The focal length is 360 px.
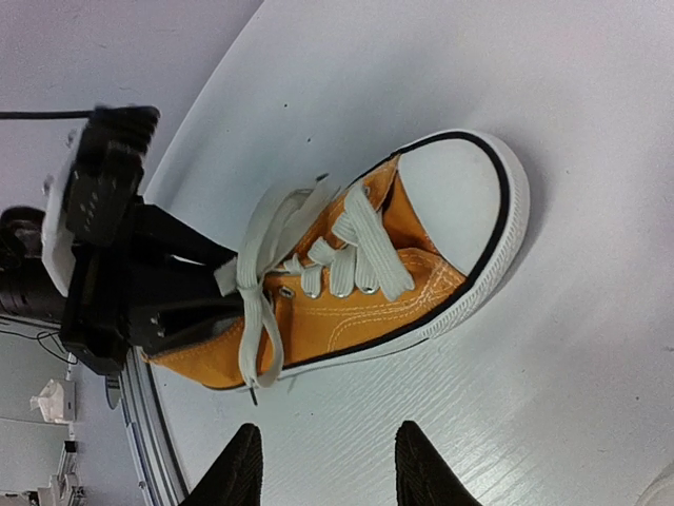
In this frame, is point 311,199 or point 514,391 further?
point 311,199

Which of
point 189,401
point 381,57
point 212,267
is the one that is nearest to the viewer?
point 212,267

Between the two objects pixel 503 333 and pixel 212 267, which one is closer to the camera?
pixel 503 333

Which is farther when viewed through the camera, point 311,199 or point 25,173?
point 25,173

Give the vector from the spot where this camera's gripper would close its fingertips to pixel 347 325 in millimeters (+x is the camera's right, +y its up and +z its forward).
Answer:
(6, 16, 85)

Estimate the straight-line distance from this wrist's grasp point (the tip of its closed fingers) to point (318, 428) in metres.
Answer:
0.132

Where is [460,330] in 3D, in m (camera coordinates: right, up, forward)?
(0.065, -0.038, 0.169)

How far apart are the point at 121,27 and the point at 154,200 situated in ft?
0.929

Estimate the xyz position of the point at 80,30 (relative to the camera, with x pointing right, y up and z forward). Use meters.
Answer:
(-0.369, 0.332, 0.378)

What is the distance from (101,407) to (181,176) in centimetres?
41.7

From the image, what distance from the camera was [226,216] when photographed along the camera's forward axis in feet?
1.143

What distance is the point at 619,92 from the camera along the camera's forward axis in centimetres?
13.2

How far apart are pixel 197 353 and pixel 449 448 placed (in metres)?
0.149

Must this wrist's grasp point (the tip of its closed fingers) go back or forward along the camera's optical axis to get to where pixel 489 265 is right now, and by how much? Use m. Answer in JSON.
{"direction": "forward", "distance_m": 0.045}

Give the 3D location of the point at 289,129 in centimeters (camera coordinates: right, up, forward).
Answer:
(-3.7, 11.3, 31.4)

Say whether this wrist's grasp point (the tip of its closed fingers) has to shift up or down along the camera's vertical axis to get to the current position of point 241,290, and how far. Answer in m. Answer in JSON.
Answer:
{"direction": "up", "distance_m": 0.033}

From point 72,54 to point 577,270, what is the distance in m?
0.641

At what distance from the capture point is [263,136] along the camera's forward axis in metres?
0.341

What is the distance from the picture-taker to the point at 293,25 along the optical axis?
37.5 cm

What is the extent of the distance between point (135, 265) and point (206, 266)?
0.040 m

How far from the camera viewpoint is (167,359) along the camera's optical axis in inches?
8.12

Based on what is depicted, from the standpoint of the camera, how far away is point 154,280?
0.538ft

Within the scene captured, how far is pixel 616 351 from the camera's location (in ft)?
0.381

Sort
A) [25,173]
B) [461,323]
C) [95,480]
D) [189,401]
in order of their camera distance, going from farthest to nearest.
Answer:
[95,480] > [25,173] > [189,401] > [461,323]

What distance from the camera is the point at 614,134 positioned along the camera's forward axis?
13.3 centimetres

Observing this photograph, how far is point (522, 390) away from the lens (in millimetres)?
141

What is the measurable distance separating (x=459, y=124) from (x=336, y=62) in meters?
0.152
